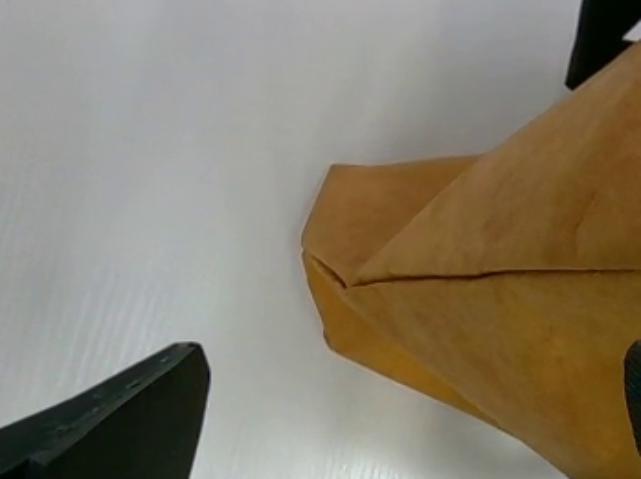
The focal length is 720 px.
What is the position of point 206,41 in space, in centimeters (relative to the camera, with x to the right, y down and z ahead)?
(-6.0, -10.6, 39.8)

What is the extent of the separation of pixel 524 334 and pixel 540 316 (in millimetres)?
15

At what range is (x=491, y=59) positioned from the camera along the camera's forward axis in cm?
44.0

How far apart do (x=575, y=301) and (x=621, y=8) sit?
135mm

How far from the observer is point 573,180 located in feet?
0.614

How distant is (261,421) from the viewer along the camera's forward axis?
1.277 feet

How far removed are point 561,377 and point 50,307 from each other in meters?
0.259

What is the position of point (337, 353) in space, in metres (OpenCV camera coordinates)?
(0.009, 0.062, 0.387)

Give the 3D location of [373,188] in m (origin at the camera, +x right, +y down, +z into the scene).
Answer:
(0.028, -0.026, 0.367)

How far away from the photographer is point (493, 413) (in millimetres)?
271

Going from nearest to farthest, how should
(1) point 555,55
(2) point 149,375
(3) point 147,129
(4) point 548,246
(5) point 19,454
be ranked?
(5) point 19,454 → (2) point 149,375 → (4) point 548,246 → (3) point 147,129 → (1) point 555,55

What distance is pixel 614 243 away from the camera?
16.3 centimetres

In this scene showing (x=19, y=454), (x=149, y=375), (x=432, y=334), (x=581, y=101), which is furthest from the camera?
(x=432, y=334)

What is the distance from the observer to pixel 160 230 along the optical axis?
38.4cm

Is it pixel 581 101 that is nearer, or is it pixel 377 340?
pixel 581 101

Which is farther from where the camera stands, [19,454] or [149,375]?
[149,375]

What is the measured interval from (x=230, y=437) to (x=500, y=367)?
194 mm

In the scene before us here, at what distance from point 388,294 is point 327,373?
0.458 ft

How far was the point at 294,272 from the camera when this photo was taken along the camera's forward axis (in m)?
0.400

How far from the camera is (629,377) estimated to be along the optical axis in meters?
0.139

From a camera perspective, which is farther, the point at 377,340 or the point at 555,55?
the point at 555,55

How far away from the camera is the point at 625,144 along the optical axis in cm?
17.5

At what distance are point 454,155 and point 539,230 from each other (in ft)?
0.795
